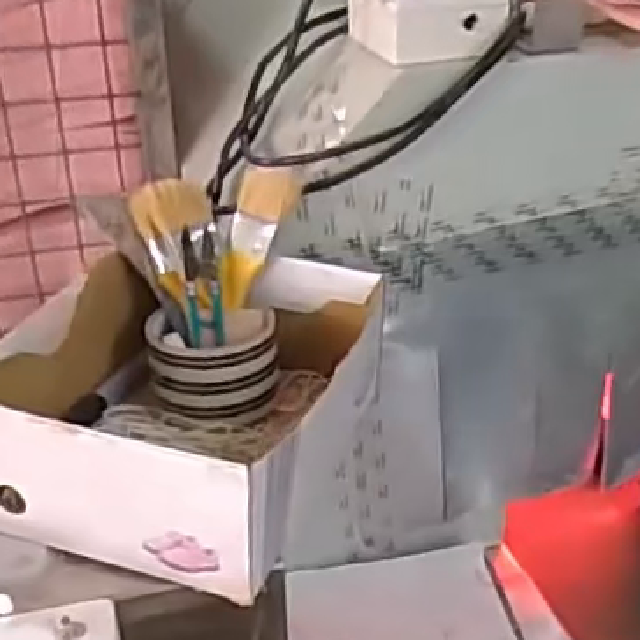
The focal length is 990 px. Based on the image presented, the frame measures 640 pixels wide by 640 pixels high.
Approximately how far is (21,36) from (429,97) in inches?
12.46

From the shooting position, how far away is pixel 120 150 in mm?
825

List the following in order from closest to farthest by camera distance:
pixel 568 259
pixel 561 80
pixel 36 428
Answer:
pixel 36 428 → pixel 561 80 → pixel 568 259

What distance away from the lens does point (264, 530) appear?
0.503 m

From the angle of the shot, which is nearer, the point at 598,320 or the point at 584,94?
the point at 584,94

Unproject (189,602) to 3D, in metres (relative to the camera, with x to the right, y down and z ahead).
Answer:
(-0.072, 0.154, 0.536)

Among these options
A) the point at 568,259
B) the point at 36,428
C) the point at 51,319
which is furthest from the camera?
the point at 568,259

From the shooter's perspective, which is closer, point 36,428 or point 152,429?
point 36,428

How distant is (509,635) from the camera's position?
0.800 metres

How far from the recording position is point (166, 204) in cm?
66.9

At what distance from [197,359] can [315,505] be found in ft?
0.839

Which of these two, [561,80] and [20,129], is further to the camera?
[20,129]

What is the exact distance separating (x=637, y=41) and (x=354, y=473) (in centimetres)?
40.3

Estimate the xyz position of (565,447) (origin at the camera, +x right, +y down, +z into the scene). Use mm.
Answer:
(223, 116, 887)

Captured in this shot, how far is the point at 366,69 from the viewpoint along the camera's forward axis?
705mm

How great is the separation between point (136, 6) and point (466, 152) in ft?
0.936

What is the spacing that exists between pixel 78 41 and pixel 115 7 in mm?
38

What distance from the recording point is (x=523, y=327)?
2.630ft

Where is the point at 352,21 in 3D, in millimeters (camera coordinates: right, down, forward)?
(24, -215, 728)

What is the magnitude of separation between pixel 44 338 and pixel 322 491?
313 millimetres

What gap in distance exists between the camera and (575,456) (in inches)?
35.26

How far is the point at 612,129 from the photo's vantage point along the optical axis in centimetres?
73.9

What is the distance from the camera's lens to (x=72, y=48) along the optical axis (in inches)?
30.70
